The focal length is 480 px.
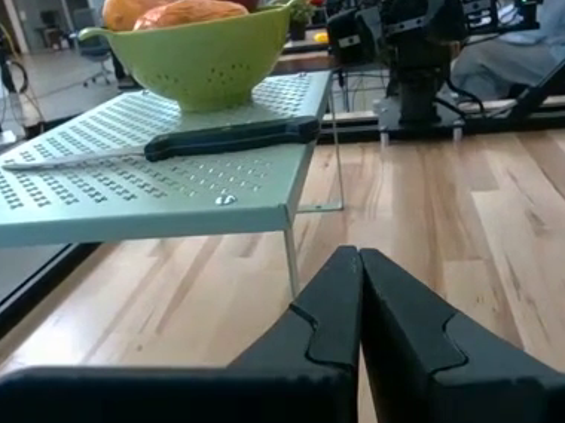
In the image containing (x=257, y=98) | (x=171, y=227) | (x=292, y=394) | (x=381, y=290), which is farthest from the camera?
(x=257, y=98)

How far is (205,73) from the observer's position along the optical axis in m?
0.355

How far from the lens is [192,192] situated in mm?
231

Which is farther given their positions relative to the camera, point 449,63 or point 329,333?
point 449,63

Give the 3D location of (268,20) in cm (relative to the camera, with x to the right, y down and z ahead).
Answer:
(-1.0, -14.2, 35.3)

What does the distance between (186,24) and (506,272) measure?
0.310m

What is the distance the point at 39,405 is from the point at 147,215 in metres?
0.183

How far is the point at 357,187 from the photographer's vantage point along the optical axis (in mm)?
573

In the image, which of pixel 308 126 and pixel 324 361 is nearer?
pixel 324 361

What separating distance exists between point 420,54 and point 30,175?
544mm

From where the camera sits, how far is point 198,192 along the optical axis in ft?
0.753

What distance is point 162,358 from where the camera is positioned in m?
0.356

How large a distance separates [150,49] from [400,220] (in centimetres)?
28.8

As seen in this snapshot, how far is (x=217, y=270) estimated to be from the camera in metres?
0.450

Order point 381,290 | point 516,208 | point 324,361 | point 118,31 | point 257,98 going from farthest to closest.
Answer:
point 516,208 → point 257,98 → point 118,31 → point 381,290 → point 324,361

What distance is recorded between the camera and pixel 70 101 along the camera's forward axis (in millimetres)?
4155

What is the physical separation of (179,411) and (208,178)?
0.213 metres

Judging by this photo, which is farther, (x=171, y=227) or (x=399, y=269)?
(x=171, y=227)

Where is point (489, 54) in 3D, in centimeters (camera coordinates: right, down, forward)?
(86.4, -65.6, 192.6)

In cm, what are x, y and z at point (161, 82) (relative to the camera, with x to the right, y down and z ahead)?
(-9.0, -9.7, 36.3)

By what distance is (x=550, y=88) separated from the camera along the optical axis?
2.177 ft

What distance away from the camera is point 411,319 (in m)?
0.072

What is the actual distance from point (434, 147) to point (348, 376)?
65.2 centimetres
